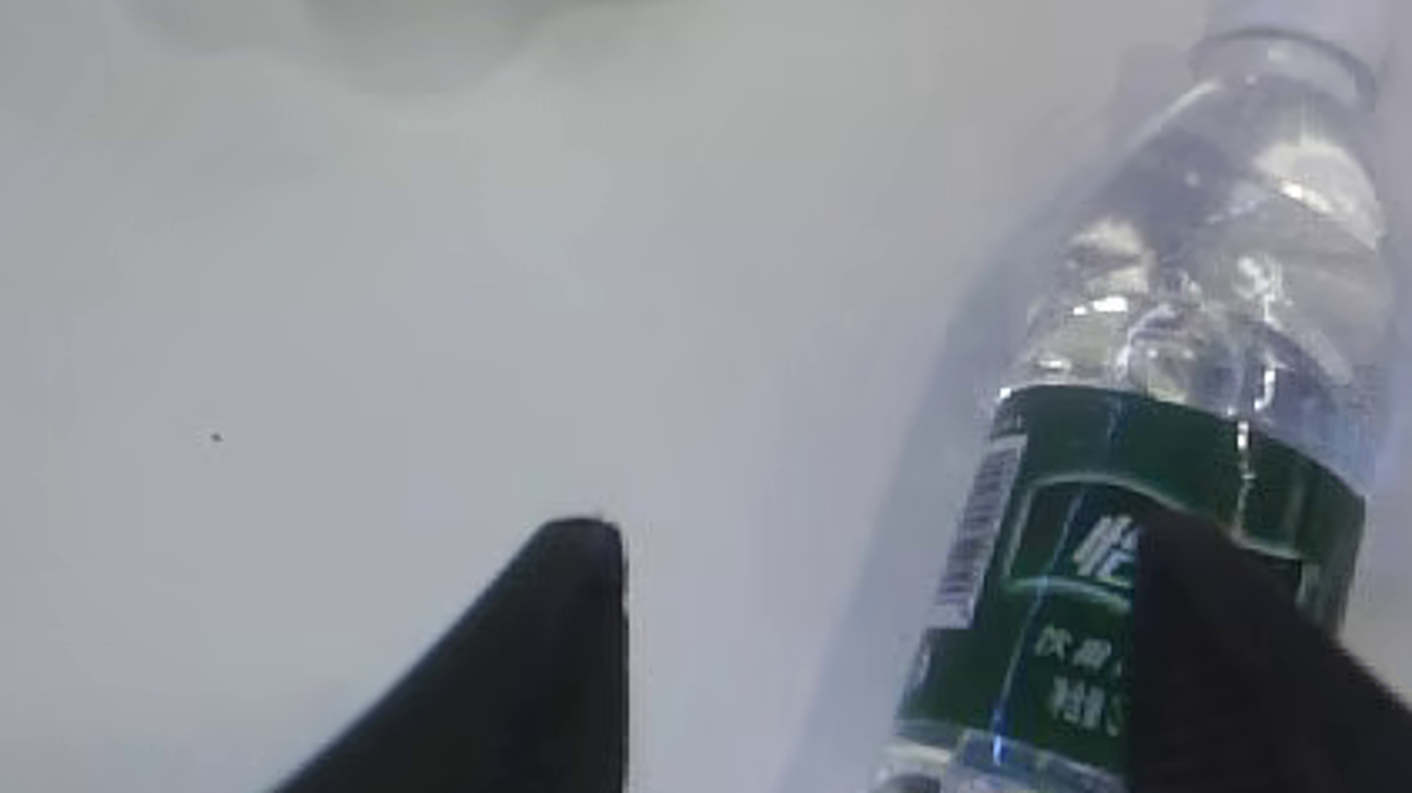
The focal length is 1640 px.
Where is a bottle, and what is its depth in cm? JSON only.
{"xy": [1199, 373], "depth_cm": 24.9}
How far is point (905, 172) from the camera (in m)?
0.339
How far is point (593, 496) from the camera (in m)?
0.322
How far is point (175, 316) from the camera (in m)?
0.363
